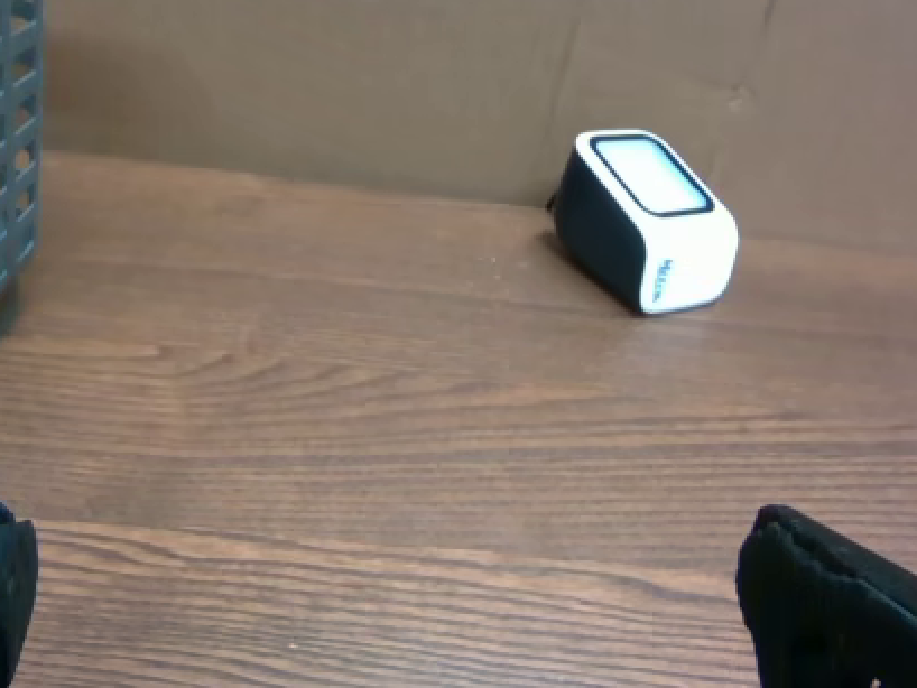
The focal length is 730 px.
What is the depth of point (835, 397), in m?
0.44
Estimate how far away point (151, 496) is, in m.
0.31
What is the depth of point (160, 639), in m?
0.26
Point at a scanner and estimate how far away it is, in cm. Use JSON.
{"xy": [651, 218], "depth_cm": 47.9}
